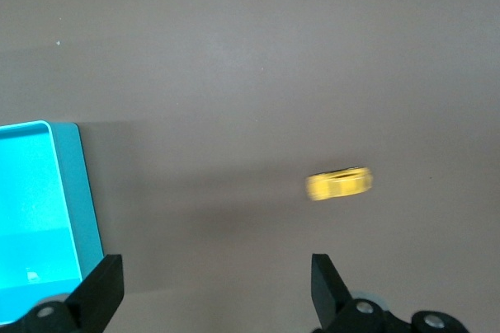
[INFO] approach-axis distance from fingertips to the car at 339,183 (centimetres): 40
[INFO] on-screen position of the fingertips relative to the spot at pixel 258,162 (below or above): below
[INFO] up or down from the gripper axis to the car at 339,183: down
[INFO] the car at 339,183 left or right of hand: right
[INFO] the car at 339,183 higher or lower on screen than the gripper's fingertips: higher
